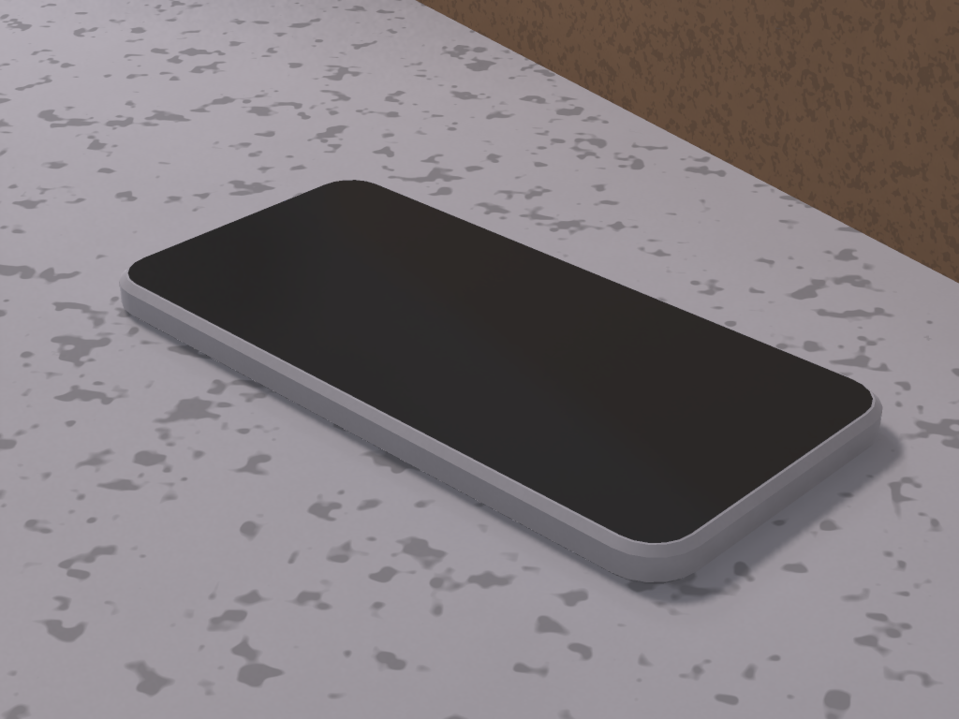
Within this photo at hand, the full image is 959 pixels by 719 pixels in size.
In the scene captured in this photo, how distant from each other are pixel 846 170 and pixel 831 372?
86mm

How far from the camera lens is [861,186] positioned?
0.405 m

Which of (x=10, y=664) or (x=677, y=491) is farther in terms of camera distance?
(x=677, y=491)

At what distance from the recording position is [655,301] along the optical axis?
362mm

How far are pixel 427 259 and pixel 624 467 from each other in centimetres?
8.9

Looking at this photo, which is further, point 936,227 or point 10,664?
point 936,227

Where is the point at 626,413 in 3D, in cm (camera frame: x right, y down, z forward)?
(2.7, 1.0, 32.5)

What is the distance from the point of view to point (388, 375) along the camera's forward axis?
13.25 inches

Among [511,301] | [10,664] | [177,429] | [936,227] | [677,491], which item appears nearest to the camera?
[10,664]

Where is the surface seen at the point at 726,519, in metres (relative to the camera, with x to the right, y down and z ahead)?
(0.041, 0.027, 0.297)

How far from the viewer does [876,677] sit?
27.3 cm

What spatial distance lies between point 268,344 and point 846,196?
0.146m

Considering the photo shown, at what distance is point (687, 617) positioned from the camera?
11.25 inches

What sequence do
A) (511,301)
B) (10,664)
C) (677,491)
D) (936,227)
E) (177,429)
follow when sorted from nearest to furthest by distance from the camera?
(10,664), (677,491), (177,429), (511,301), (936,227)

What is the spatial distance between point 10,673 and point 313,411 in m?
0.085

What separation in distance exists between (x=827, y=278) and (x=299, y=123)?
0.153 meters

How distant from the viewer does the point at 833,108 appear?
40.6 cm

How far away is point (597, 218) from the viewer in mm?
416

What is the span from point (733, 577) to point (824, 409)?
4.6 cm

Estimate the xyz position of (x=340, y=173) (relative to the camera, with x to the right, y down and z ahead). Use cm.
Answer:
(-3.5, -4.6, 43.9)

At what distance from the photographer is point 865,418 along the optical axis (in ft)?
1.063

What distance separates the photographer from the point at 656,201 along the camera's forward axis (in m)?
0.424

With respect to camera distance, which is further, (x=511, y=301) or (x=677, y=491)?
(x=511, y=301)
